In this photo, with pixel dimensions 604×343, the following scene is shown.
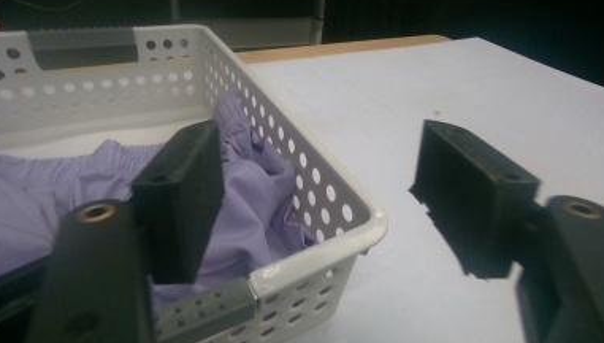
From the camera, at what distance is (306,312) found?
17.2cm

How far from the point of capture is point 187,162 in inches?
3.19

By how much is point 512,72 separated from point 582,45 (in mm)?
338

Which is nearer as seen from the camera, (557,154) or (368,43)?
(557,154)

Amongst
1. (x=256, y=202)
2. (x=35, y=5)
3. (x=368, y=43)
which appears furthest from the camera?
(x=35, y=5)

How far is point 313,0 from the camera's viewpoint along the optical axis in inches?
71.64

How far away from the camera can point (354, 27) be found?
1.736 m

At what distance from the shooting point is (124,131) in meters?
0.321

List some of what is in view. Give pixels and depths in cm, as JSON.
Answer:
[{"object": "basket", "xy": [340, 208], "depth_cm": 16.9}, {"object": "cloth", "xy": [62, 199], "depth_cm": 21.6}]

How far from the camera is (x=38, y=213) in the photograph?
186 millimetres

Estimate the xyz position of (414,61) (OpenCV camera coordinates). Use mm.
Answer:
(187, -183, 568)

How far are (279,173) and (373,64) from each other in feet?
1.270

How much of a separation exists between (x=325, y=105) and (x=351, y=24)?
1.513 meters

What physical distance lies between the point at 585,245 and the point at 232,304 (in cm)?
9.2

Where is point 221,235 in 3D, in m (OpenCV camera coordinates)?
(-0.042, 0.034, 0.180)

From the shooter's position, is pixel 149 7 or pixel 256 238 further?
pixel 149 7

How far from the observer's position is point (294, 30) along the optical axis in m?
1.865

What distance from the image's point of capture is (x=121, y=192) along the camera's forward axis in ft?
0.750
